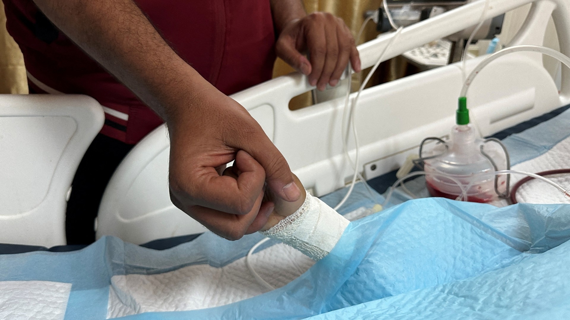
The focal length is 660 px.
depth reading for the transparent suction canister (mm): 1179
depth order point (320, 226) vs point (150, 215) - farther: point (150, 215)
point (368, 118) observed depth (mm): 1281
